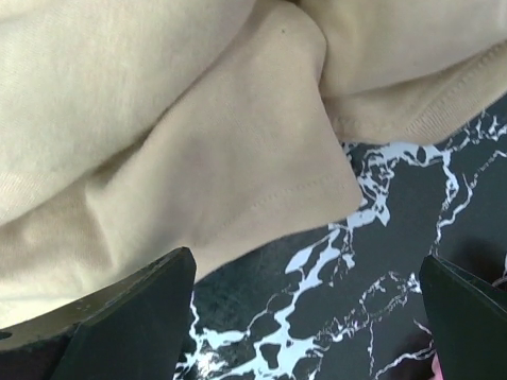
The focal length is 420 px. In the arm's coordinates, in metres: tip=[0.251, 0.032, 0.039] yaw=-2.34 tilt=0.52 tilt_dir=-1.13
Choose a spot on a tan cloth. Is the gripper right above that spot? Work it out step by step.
Tan cloth: pixel (161, 99)
Where the gripper would land: (289, 228)
Error right in the image ≈ -0.040 m
Error up in the image ≈ 0.060 m
Image right, in the arm's axes = (cos(yaw), sin(yaw)) = (cos(-2.34), sin(-2.34)) = (-0.696, -0.718)
Image up, in the arm's axes = (-sin(yaw), cos(yaw)) = (0.718, -0.696)
Move = error right × image right + error up × image up = -0.040 × (-0.696, -0.718) + 0.060 × (0.718, -0.696) = (0.071, -0.013) m
Goal = tip + move = (0.251, 0.032) + (0.071, -0.013) = (0.322, 0.019) m
Length of the move = √(0.071² + (-0.013)²) = 0.072 m
Lined up (within 0.02 m)? 0.072 ≥ 0.02, so no
